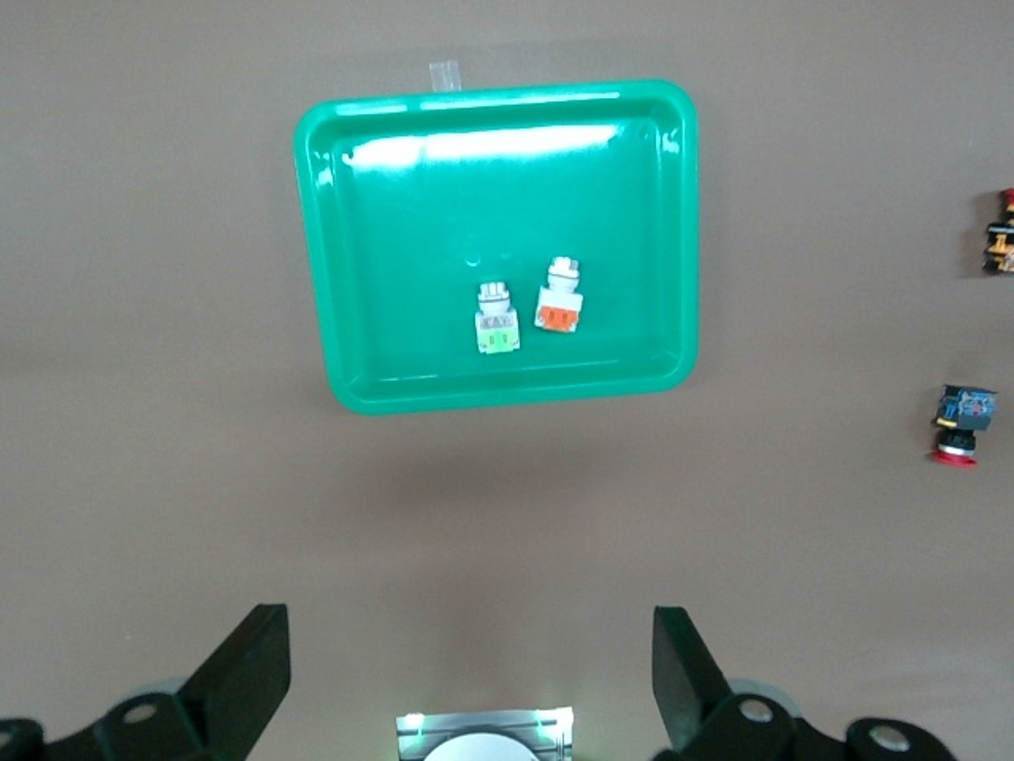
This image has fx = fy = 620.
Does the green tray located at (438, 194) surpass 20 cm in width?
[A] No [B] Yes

B

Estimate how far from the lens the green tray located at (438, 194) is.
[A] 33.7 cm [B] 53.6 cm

B

